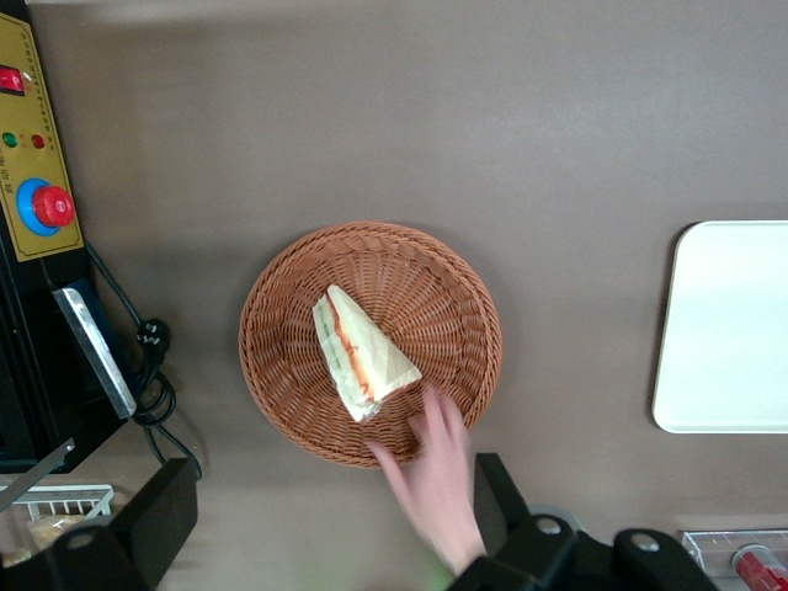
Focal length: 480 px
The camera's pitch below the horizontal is 75°.
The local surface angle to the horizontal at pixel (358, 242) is 58°.
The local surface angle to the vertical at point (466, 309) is 32°.
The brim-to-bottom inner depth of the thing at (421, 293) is 4.5 cm.
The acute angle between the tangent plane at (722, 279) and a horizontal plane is 0°.
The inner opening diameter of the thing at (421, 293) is 27.2 cm.
